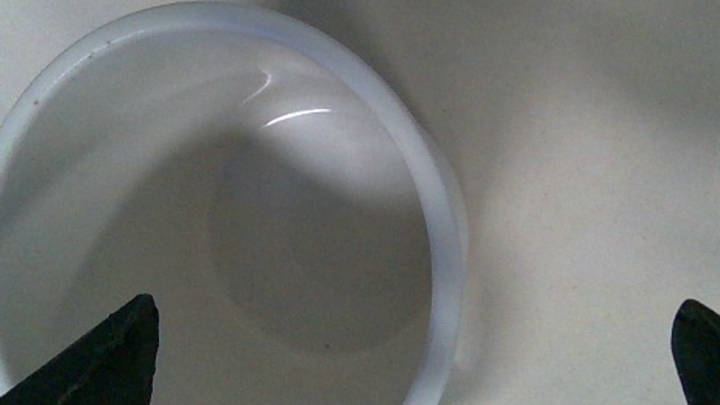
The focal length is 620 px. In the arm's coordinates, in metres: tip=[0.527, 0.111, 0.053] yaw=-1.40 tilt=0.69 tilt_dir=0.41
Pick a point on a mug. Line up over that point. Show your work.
Mug: pixel (242, 186)
Spot straight below the gripper: (413, 316)
Offset right in the image ≈ -0.061 m
Offset up in the image ≈ 0.032 m
Image right, in the arm's axes = (cos(yaw), sin(yaw)) = (cos(-1.40), sin(-1.40)) = (0.170, -0.985)
Image up, in the arm's axes = (-sin(yaw), cos(yaw)) = (0.985, 0.170)
Move = offset right * image right + offset up * image up = -0.061 * (0.170, -0.985) + 0.032 * (0.985, 0.170) = (0.021, 0.066) m
Goal = tip + move = (0.527, 0.111) + (0.021, 0.066) = (0.548, 0.177) m
Distance to move = sqrt(0.021^2 + 0.066^2) = 0.069 m
Lined up to begin with (within 0.02 m)? 0.069 >= 0.02, so no
